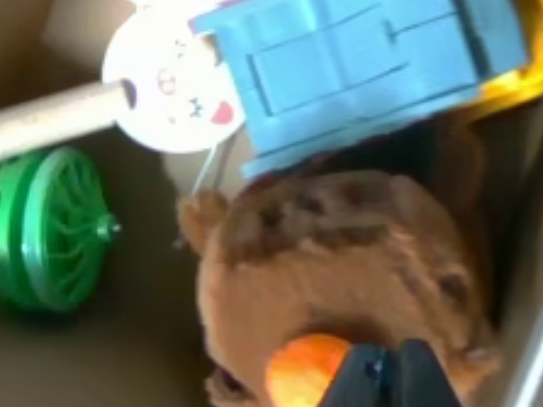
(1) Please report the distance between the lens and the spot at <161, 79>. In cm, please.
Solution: Estimated at 25.9 centimetres.
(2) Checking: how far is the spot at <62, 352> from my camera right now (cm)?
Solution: 25.7 centimetres from the camera.
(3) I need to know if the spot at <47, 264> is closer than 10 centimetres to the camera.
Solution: no
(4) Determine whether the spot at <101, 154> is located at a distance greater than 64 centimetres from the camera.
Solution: no
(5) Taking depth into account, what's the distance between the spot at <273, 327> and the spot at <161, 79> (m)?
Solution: The distance is about 0.108 metres.
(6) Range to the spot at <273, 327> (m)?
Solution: Approximately 0.182 metres.
